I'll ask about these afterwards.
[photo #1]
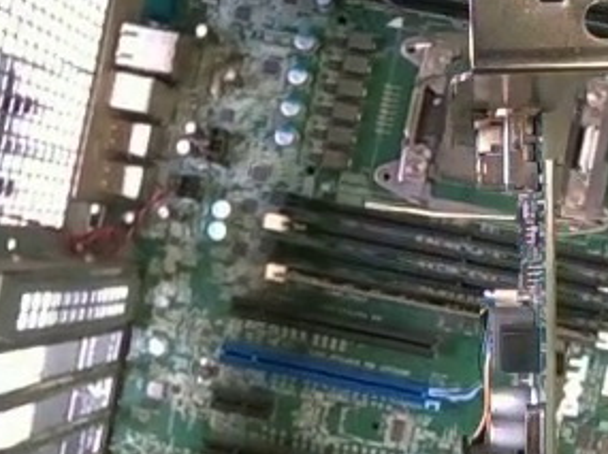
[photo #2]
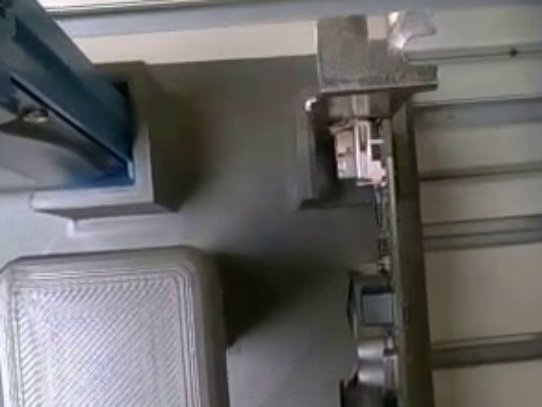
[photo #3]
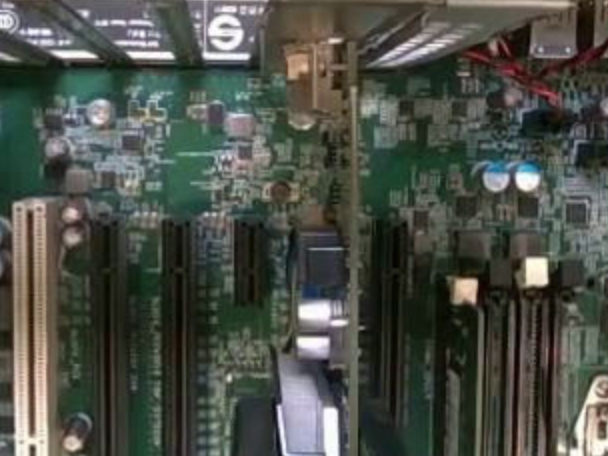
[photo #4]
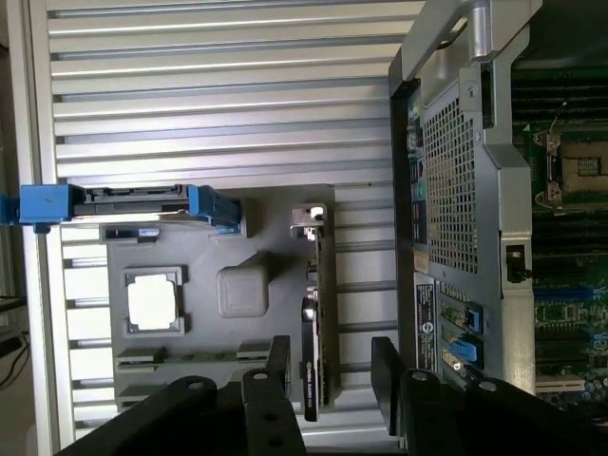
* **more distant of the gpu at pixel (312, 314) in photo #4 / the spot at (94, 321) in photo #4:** spot at (94, 321) in photo #4
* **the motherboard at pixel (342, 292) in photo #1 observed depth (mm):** 359
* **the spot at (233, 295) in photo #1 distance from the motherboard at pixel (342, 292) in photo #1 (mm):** 48
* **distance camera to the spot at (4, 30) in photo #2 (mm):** 113
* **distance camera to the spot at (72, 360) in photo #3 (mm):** 230
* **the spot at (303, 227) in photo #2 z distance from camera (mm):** 237
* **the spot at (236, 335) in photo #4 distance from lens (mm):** 355
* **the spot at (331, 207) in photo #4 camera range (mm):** 360
